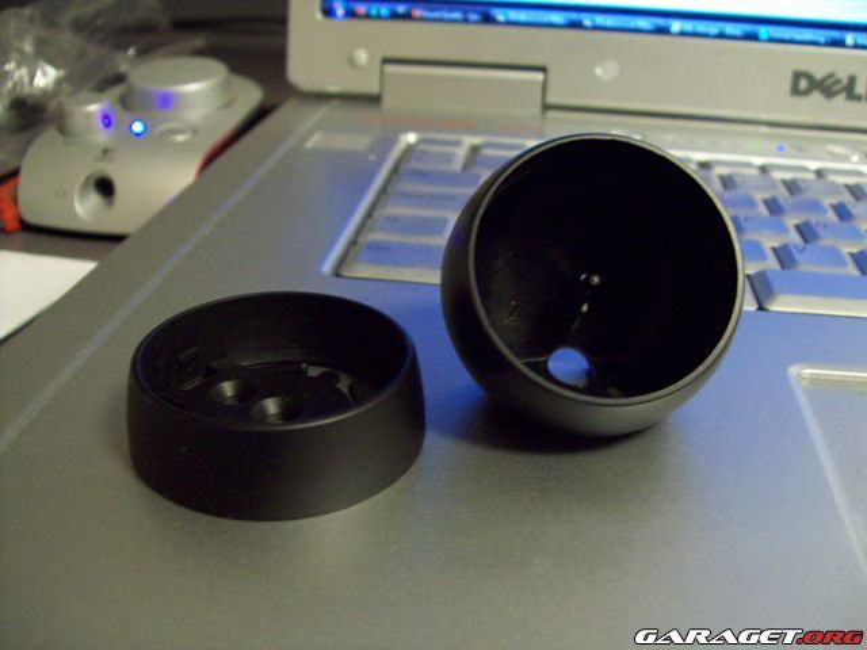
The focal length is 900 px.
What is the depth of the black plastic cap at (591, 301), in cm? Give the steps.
Endpoints: (439, 285), (744, 285)
True span: about 5.4 cm
Apparent span = 744 - 439 = 305 px
Distance = focal length * true span / apparent span = 900 * 5.4 / 305 = 15.9 cm
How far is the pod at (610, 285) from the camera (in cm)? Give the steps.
Endpoints: (439, 285), (745, 285)
True span: about 5.4 cm
Apparent span = 745 - 439 = 306 px
Distance = focal length * true span / apparent span = 900 * 5.4 / 306 = 15.9 cm
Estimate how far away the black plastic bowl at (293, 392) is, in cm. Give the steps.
Endpoints: (126, 405), (424, 405)
True span: about 5.1 cm
Apparent span = 424 - 126 = 298 px
Distance = focal length * true span / apparent span = 900 * 5.1 / 298 = 15.4 cm
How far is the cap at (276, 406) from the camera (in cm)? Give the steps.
Endpoints: (126, 406), (424, 406)
True span: about 5.1 cm
Apparent span = 424 - 126 = 298 px
Distance = focal length * true span / apparent span = 900 * 5.1 / 298 = 15.4 cm
